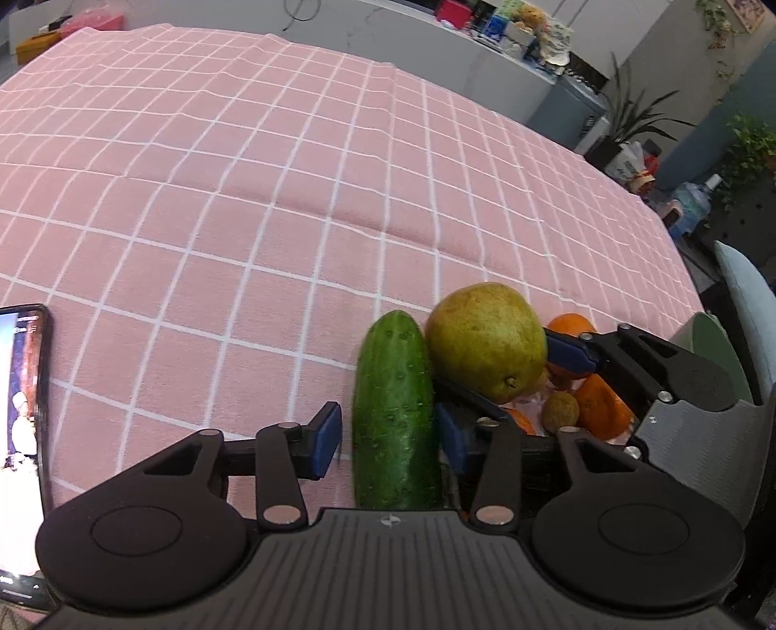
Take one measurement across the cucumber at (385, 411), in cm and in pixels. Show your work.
Physical size ≈ 3.5 cm
Endpoints: (351, 414), (434, 408)
Size in pixels = √((434 - 351)² + (414 - 408)²) = 83 px
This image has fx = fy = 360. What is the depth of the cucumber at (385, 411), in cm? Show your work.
Distance = focal length × physical size / size in pixels = 360 × 3.5 / 83 = 15.2 cm
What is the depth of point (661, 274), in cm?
46.1
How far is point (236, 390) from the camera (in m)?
0.17
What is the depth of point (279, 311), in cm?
20.4
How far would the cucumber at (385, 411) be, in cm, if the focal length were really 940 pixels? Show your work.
Distance = focal length × physical size / size in pixels = 940 × 3.5 / 83 = 39.6 cm
